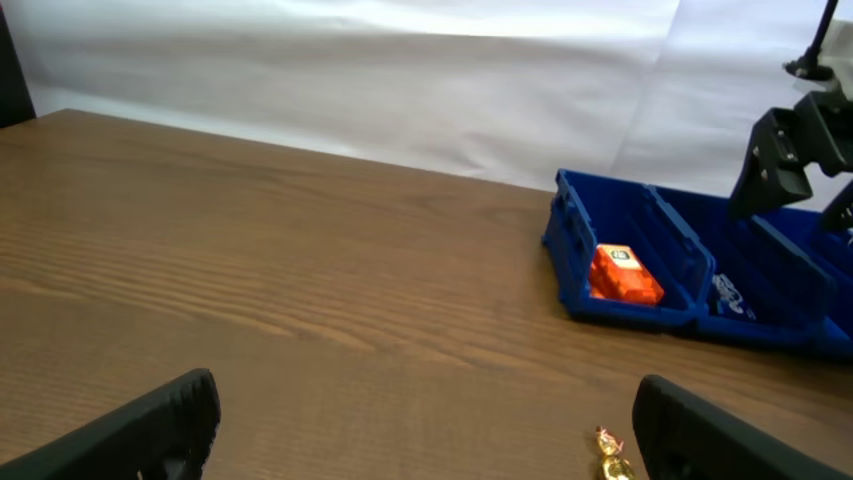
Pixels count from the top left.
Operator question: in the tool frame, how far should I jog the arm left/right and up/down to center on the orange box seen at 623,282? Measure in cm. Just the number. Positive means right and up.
[16.0, -12.2]

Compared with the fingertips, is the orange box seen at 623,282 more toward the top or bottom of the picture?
top

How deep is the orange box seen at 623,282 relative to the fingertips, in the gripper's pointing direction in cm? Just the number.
25.5

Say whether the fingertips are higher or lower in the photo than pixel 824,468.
higher

